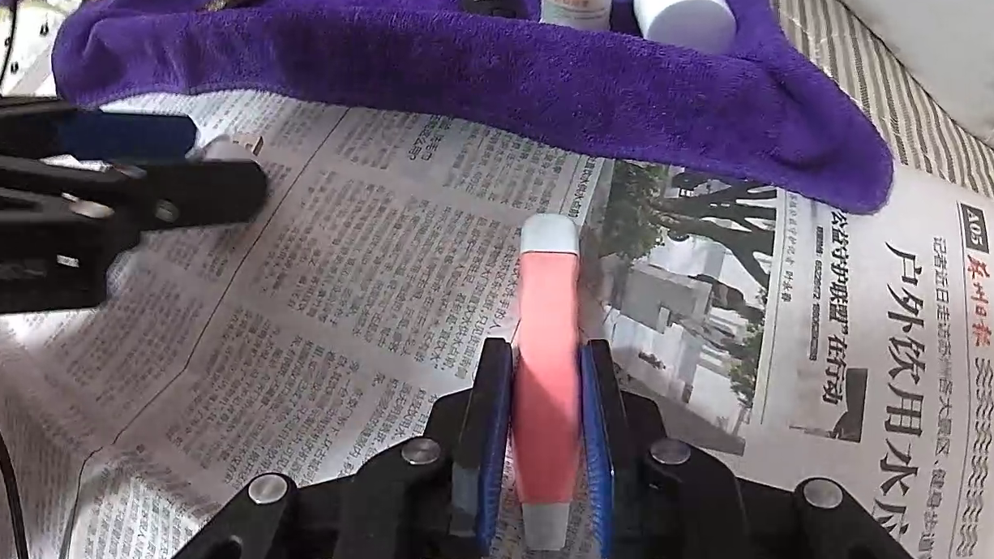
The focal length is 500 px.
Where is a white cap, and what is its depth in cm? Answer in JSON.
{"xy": [546, 232], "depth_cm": 13.7}
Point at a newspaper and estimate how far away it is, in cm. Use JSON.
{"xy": [294, 342], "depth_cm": 12.6}
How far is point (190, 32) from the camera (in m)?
0.160
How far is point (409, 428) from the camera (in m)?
0.114
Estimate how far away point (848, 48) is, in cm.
21.5
